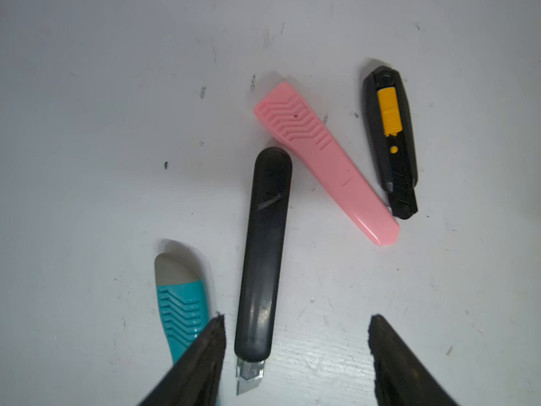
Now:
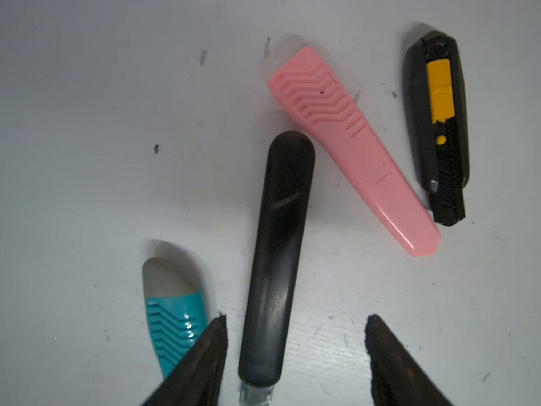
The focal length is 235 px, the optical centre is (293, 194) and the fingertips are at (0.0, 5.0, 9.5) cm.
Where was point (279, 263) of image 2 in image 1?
[266, 256]
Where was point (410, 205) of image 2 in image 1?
[372, 203]
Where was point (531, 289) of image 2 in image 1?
[481, 272]
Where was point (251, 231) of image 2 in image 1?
[243, 229]
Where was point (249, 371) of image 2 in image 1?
[243, 347]
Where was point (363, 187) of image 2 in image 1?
[332, 189]
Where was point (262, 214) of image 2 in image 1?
[251, 214]
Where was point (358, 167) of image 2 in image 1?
[327, 173]
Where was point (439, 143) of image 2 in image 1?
[393, 152]
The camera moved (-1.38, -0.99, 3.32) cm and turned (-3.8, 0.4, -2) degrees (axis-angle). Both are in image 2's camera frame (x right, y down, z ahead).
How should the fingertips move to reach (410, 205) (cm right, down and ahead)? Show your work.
In image 1: (372, 203)
Lens distortion: small
Without the rotation = (372, 203) rotated by (3.8, -0.4, 2) degrees = (370, 190)
Disparity in x = 370 - 410 = -40 px
Pixels from centre = 370 - 293 = 77 px
Depth = (focal length × move right - pixels from centre × move ahead) / disparity = (235 × (-1.38) - 77 × 3.32) / (-40) = (-324.3 - 255.64) / (-40) = -579.94 / (-40) = 14.5 cm
Right of the camera = (x - centre x) × depth / focal length = (410 - 293) × 14.5 / 235 = 7.2 cm
Down from the camera = (y - centre y) × depth / focal length = (205 - 194) × 14.5 / 235 = 0.7 cm
From the fingertips = (right, down, depth) - fingertips = (7.2, 0.7, 14.5) - (0.0, 5.0, 9.5) = (7.2, -4.3, 5.0) cm
Between the fingers? no
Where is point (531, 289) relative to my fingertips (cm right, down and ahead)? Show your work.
In image 1: (481, 272)
Lens distortion: small
Without the rotation = (481, 272) rotated by (3.8, -0.4, 2) degrees = (472, 261)
Disparity in x = 472 - 531 = -59 px
Pixels from centre = 472 - 293 = 179 px
Depth = (focal length × move right - pixels from centre × move ahead) / disparity = (235 × (-1.38) - 179 × 3.32) / (-59) = (-324.3 - 594.28) / (-59) = -918.58 / (-59) = 15.6 cm
Right of the camera ≈ 15.9 cm
Down from the camera ≈ 6.0 cm
From the fingertips = (right, down, depth) - fingertips = (15.9, 6.0, 15.6) - (0.0, 5.0, 9.5) = (15.9, 1.0, 6.1) cm
Between the fingers? no
